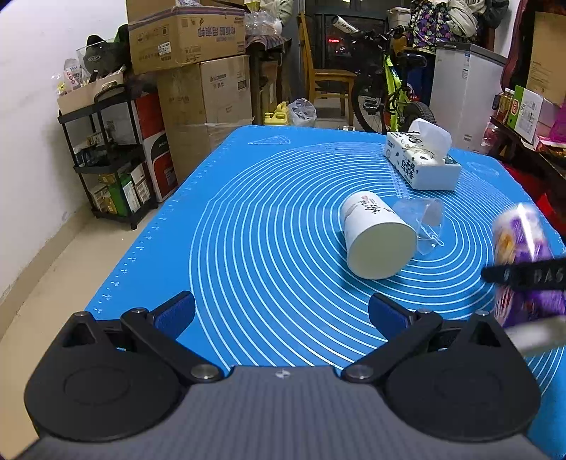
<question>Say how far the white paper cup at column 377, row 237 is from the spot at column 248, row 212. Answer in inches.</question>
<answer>The distance is about 6.9 inches.</answer>
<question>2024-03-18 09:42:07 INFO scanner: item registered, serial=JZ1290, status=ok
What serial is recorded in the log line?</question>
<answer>The serial recorded is JZ1290.</answer>
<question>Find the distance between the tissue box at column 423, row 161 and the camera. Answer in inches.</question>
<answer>Close to 13.7 inches.</answer>
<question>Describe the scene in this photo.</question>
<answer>A blue table with thin curved lines on it fills most of the view, with a white cup, a clear cup, a tissue box and a purple and white object on it. Two black gripper fingers reach in from the bottom edge. Behind the table is a cluttered room with stacked cardboard boxes, a black shelf, a wooden chair and a bicycle.</answer>
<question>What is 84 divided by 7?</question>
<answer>84 divided by 7 is 12.</answer>
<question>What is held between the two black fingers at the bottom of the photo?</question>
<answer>Nothing</answer>
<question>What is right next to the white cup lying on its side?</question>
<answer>A clear plastic cup</answer>
